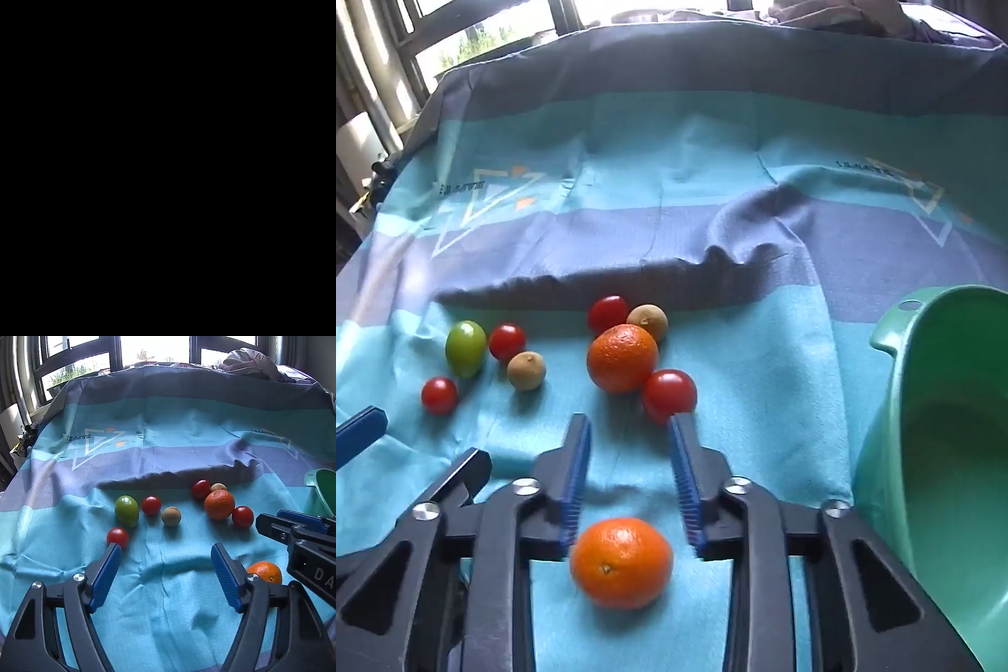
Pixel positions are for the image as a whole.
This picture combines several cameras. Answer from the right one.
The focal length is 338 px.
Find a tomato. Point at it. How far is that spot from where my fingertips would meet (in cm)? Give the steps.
Where the fingertips would meet: pixel (631, 429), depth ≈ 12.9 cm
Tomato: pixel (670, 395), depth ≈ 17.4 cm
Ahead = object depth − fingertip depth = 17.4 − 12.9 = 4.5 cm
Right of the fingertips ≈ 2.1 cm
Down from the fingertips ≈ -0.6 cm
Total distance = √(ahead² + right² + down²) = √(4.5² + 2.1² + (-0.6)²) = 5.0 cm
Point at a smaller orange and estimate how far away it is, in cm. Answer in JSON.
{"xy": [621, 561], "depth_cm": 11.0}
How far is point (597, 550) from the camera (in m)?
0.115
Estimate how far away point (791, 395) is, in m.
0.159
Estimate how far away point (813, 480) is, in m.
0.125
